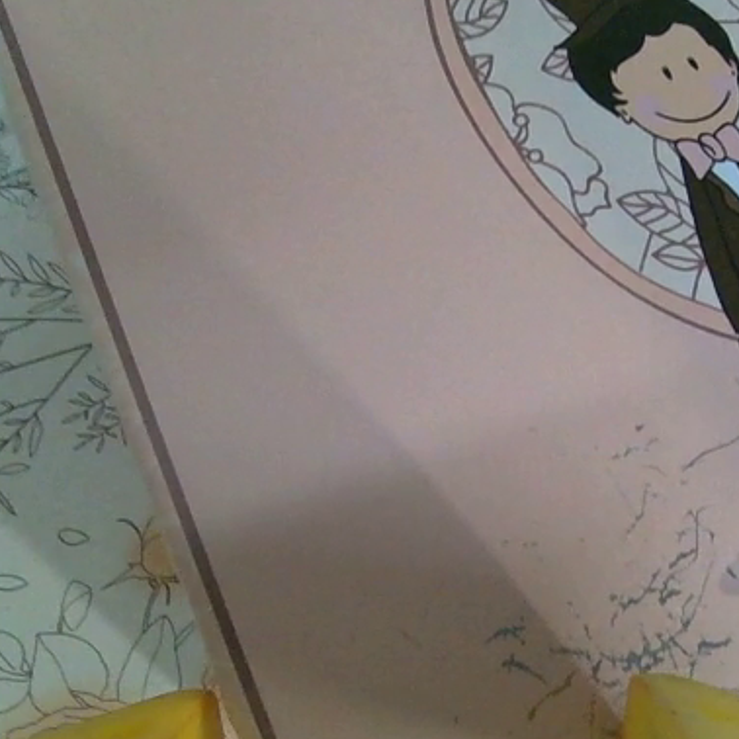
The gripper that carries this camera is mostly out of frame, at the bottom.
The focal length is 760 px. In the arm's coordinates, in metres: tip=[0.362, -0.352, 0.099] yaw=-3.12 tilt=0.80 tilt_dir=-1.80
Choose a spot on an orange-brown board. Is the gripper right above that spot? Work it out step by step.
Orange-brown board: pixel (538, 393)
Spot straight below the gripper: (422, 723)
Gap right in the image ≈ 0.014 m
Gap up in the image ≈ 0.042 m
Image right, in the arm's axes = (cos(yaw), sin(yaw)) = (cos(-3.12), sin(-3.12)) = (-1.000, -0.022)
Image up, in the arm's axes = (-sin(yaw), cos(yaw)) = (0.022, -1.000)
Move = gap right * image right + gap up * image up = 0.014 * (-1.000, -0.022) + 0.042 * (0.022, -1.000) = (-0.013, -0.042) m
Target = tip + move = (0.362, -0.352) + (-0.013, -0.042) = (0.349, -0.394) m
Length of the move = sqrt((-0.013)^2 + (-0.042)^2) = 0.044 m
Lined up (within 0.02 m)? 0.044 >= 0.02, so no
